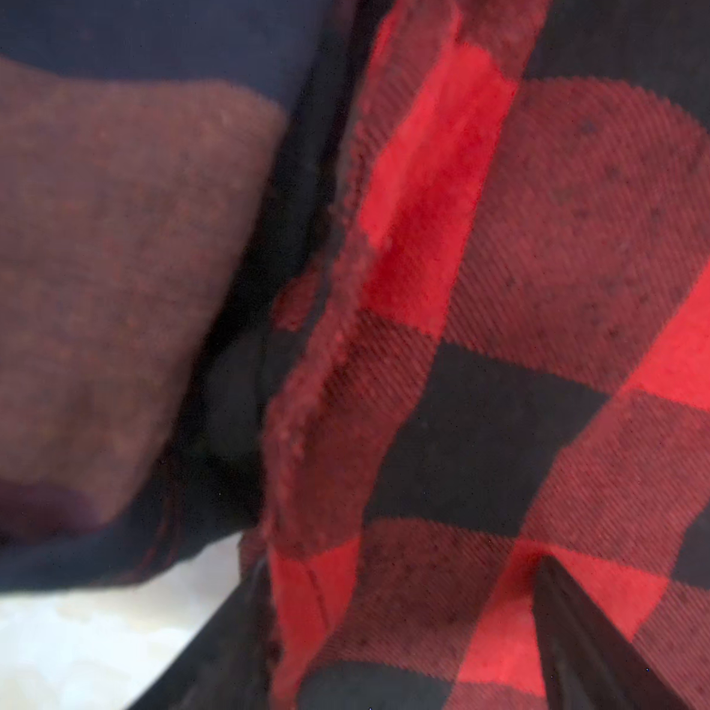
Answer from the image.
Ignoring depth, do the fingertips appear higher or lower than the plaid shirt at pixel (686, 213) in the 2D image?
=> The fingertips are lower in the 2D image.
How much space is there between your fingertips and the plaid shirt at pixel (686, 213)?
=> Close to 0.090 m.
